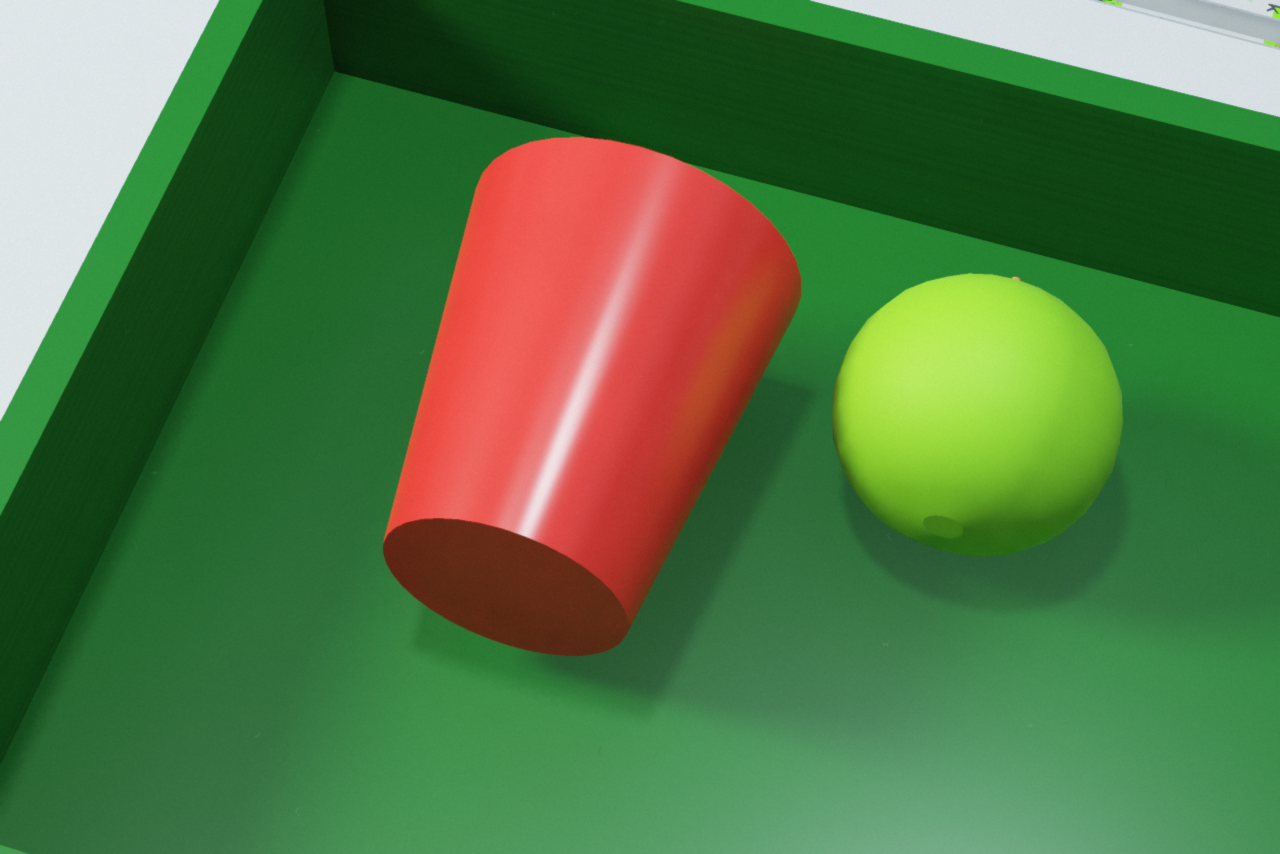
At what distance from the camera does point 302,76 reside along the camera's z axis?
29.48 inches

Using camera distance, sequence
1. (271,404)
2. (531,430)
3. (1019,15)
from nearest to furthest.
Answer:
(531,430)
(271,404)
(1019,15)

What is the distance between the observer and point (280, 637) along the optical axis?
2.233 feet

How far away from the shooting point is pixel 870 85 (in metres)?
0.704

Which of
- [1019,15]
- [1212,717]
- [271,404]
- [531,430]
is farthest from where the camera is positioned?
[1019,15]

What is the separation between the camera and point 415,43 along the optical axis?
0.752 m

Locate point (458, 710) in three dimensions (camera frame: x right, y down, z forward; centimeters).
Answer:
(-4.7, 7.4, 67.0)

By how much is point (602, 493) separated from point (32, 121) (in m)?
0.254

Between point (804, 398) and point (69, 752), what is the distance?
22.0 cm

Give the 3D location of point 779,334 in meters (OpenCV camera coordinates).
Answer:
(0.036, -0.024, 0.675)

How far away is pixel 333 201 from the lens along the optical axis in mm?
753

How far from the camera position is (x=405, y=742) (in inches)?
26.20

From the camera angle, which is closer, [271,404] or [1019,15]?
[271,404]

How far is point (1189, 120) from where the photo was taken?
0.679m

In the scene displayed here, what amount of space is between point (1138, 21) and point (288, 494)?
0.986 ft

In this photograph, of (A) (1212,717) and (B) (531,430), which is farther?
(A) (1212,717)

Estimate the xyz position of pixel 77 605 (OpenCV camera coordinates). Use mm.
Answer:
(-149, 47, 685)

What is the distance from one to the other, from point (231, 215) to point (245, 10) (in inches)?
2.33

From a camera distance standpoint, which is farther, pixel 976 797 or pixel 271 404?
pixel 271 404

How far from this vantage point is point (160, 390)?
703 millimetres

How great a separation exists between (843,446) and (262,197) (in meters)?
0.193

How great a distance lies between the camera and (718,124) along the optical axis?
2.427 feet

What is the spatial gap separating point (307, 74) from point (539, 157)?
0.407ft
